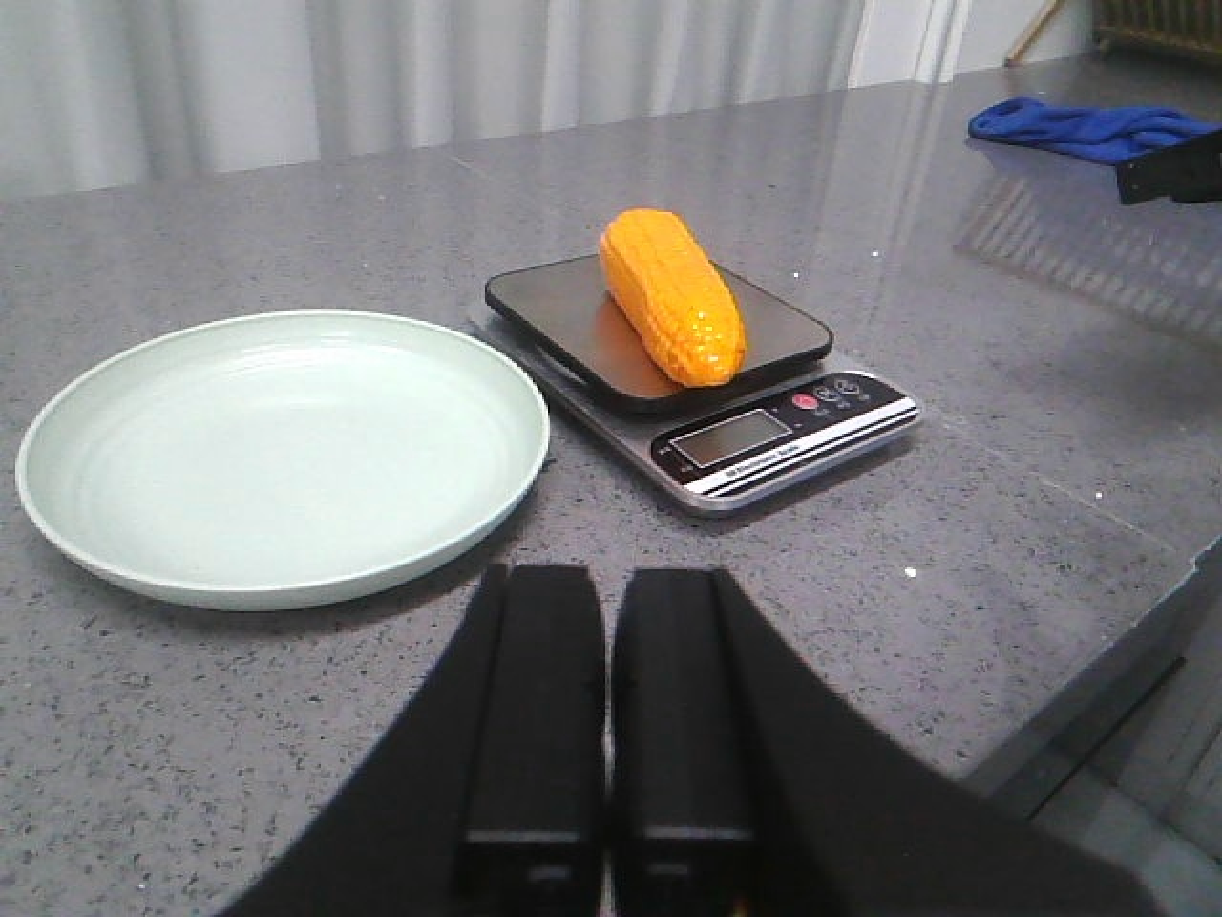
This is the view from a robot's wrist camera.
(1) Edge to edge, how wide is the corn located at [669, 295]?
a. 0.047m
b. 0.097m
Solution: a.
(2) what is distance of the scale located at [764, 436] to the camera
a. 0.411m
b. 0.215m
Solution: a.
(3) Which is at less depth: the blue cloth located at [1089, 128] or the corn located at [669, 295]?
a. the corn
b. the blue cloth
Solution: a.
